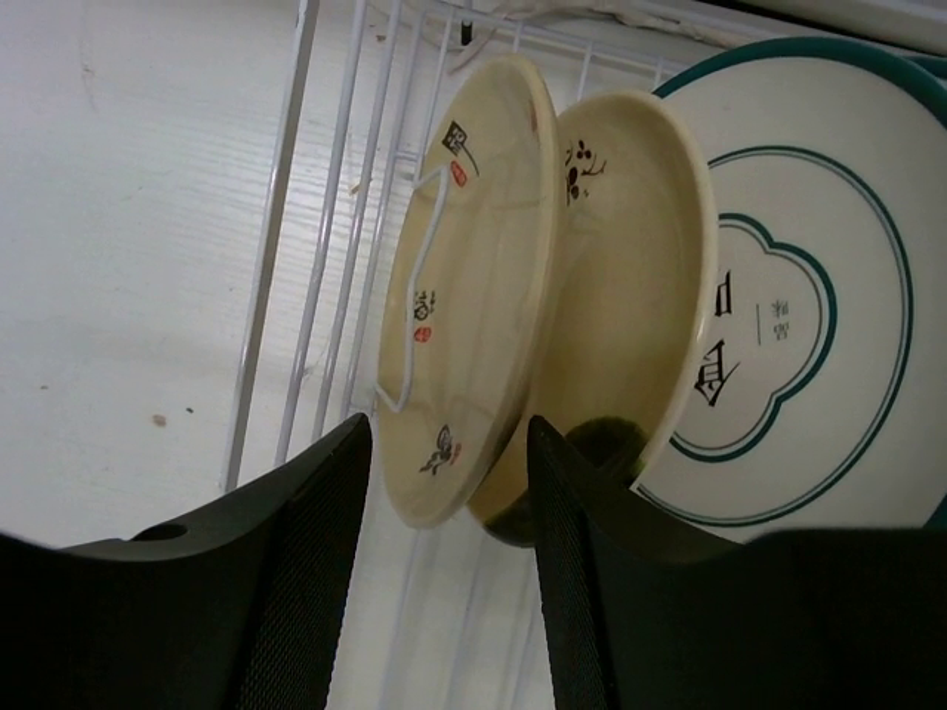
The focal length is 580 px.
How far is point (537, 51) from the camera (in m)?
0.263
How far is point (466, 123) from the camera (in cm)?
20.9
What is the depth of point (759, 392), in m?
0.166
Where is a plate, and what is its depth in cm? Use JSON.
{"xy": [475, 266], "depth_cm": 20.1}
